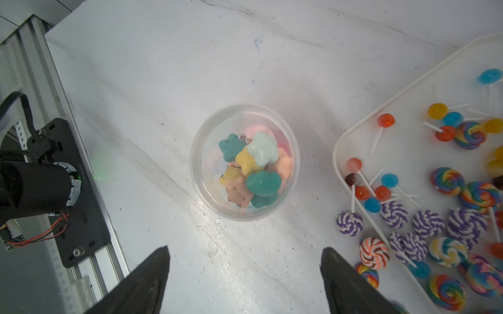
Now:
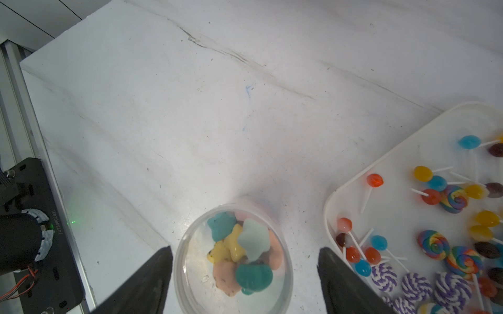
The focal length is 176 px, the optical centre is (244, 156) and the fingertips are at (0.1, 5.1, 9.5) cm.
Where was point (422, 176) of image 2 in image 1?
[437, 113]
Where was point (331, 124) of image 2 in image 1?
[341, 70]
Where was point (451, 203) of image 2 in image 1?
[468, 138]
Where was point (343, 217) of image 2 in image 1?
[353, 157]
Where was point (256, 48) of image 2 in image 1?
[264, 2]
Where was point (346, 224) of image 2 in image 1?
[355, 164]
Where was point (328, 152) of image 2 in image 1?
[338, 97]
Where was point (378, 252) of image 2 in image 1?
[389, 189]
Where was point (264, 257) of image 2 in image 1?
[272, 168]
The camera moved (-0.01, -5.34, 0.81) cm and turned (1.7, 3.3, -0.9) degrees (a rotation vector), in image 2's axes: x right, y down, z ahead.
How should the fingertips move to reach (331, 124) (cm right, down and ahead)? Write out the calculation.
Same point in image 1: (341, 70)
Lens distortion: small, but non-square pixels can throw off triangulation
Depth ≈ 21.7 cm
Right of the camera ≈ 10.8 cm
Down from the camera ≈ -3.7 cm
Offset = (right, down, depth) − fingertips = (10.8, -3.7, 21.7) − (0.1, 5.1, 9.5) = (10.7, -8.8, 12.2) cm
Between the fingers? no
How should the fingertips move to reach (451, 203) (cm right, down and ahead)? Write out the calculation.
Same point in image 1: (468, 138)
Lens distortion: small, but non-square pixels can throw off triangulation
Depth ≈ 18.2 cm
Right of the camera ≈ 21.5 cm
Down from the camera ≈ 4.5 cm
Offset = (right, down, depth) − fingertips = (21.5, 4.5, 18.2) − (0.1, 5.1, 9.5) = (21.4, -0.6, 8.7) cm
Between the fingers? no
